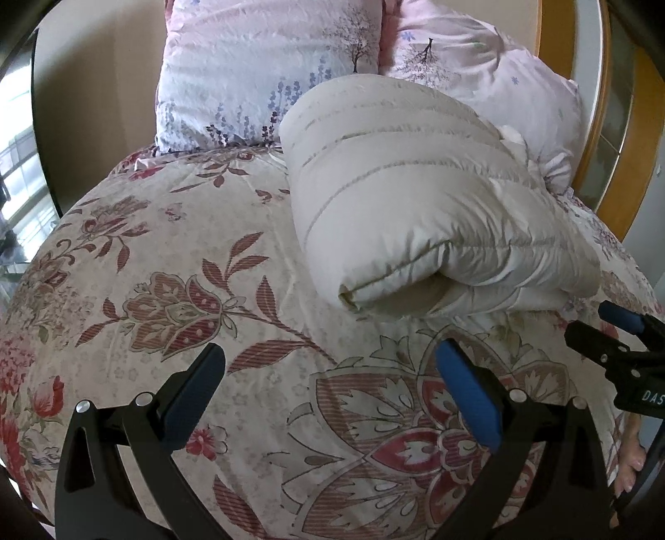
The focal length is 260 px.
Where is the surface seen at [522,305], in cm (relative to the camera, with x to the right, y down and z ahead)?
(13.0, 2.4, 13.7)

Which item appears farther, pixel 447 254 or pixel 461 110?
pixel 461 110

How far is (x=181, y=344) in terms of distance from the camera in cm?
12.6

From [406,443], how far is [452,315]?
80mm

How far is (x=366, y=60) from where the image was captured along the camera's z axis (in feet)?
0.982

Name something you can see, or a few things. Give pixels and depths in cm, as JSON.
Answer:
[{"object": "cream quilted puffer coat", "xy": [412, 200], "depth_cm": 9.1}, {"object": "floral bedspread", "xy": [166, 270], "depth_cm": 16.6}]

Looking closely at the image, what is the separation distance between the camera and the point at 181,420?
6.4 cm

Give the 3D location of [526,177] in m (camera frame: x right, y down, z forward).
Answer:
(0.130, -0.061, 0.126)

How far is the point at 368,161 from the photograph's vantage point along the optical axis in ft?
0.363

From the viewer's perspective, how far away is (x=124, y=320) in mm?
129

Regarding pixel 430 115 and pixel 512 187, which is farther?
pixel 430 115

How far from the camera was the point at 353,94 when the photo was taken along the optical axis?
17.5 cm

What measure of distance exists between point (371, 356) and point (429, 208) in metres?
0.084

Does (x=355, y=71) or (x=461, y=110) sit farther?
(x=355, y=71)

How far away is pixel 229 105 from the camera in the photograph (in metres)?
0.308

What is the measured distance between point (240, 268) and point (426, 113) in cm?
17.6

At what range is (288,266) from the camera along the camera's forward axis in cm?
18.0

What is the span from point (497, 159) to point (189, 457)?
0.772 feet
